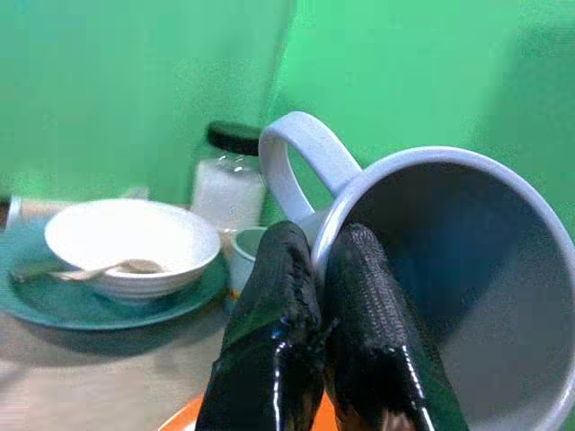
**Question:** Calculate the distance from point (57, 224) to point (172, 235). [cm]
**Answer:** About 11.1 centimeters, straight-line.

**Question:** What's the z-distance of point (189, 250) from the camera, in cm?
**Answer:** I'd estimate 38.9 centimeters.

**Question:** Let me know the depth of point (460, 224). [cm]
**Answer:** Roughly 11.7 centimeters from the viewpoint.

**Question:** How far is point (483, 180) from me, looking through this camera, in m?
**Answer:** It's roughly 0.095 meters from the lens.

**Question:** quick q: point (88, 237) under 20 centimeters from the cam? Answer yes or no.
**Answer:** No

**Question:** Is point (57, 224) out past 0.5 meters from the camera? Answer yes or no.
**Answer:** No

